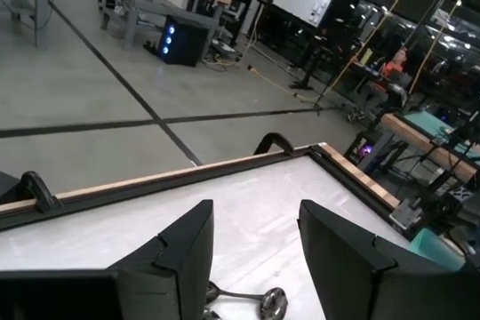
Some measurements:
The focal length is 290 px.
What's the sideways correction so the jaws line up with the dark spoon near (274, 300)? 5.1 cm to the right.
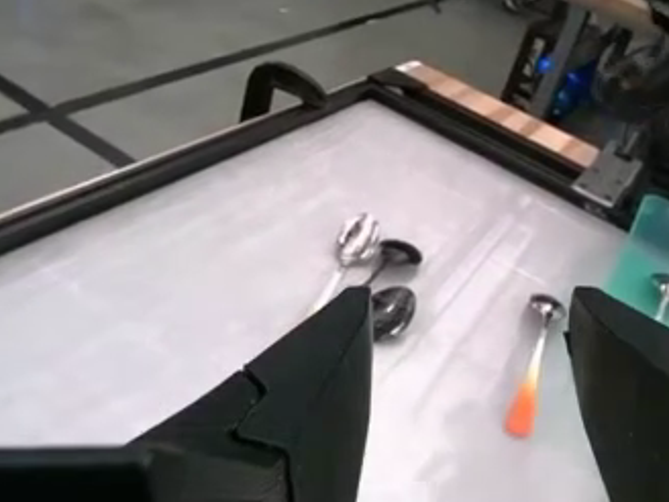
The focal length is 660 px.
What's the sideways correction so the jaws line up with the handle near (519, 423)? 6.4 cm to the right.
